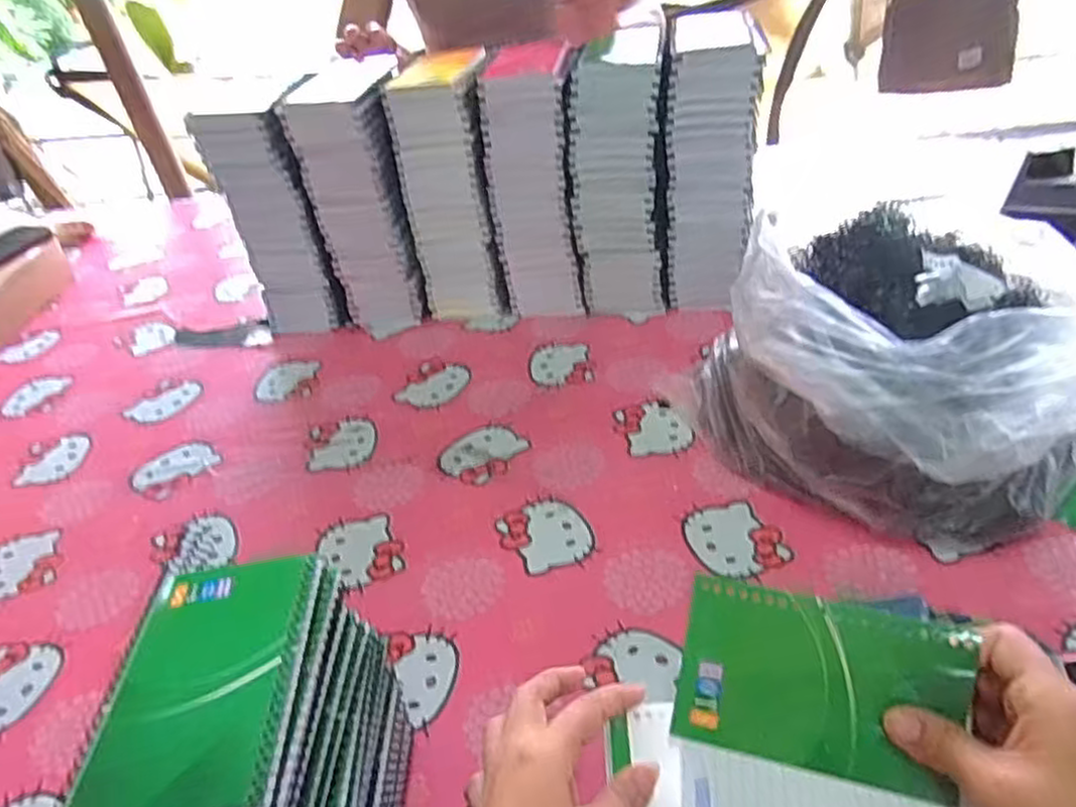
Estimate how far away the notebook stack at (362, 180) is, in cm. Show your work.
Endpoints: (339, 59), (376, 337)
Actual span ≈ 34.1 cm
Span in the image = √((376 - 339)² + (337 - 59)²) = 280 px
Focal length ≈ 730 px
Distance from the camera = focal length × actual span / span in the image = 730 × 34.1 / 280 = 88.9 cm
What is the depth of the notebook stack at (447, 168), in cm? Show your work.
Endpoints: (434, 53), (458, 321)
Actual span ≈ 32.4 cm
Span in the image = √((458 - 434)² + (321 - 53)²) = 269 px
Distance from the camera = focal length × actual span / span in the image = 730 × 32.4 / 269 = 87.9 cm
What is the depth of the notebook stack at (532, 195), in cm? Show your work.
Endpoints: (525, 44), (538, 316)
Actual span ≈ 32.1 cm
Span in the image = √((538 - 525)² + (316 - 44)²) = 272 px
Distance from the camera = focal length × actual span / span in the image = 730 × 32.1 / 272 = 86.2 cm
